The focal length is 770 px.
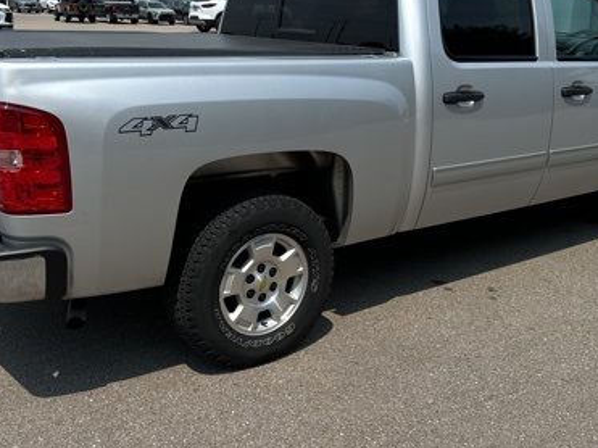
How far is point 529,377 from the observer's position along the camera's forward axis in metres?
3.46

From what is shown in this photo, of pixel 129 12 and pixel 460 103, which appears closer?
pixel 460 103

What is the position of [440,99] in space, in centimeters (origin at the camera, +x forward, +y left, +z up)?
(377, -69, 61)

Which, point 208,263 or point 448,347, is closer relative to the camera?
point 208,263

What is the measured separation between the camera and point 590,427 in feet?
10.1

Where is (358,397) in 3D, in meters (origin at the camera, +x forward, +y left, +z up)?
(3.24, -0.25, -0.73)

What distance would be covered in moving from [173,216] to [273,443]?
3.13 feet

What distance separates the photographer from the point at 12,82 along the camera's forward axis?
2.60m

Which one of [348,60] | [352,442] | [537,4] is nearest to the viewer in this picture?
[352,442]

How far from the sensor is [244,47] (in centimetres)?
369

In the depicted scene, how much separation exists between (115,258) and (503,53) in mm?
2390

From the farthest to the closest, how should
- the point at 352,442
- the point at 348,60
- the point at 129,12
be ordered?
the point at 129,12 > the point at 348,60 > the point at 352,442

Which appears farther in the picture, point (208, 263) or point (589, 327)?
point (589, 327)

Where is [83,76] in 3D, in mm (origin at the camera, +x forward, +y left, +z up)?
(2688, 762, 520)

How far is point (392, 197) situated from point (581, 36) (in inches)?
72.5

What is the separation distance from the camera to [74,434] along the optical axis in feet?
9.50

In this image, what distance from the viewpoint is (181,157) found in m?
2.94

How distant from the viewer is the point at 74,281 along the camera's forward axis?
2.91 m

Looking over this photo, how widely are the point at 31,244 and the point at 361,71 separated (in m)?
1.63

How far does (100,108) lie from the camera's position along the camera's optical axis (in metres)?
2.71

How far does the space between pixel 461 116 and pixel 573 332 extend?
4.07 feet

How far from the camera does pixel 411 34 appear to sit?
144 inches

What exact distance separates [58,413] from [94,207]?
871 millimetres
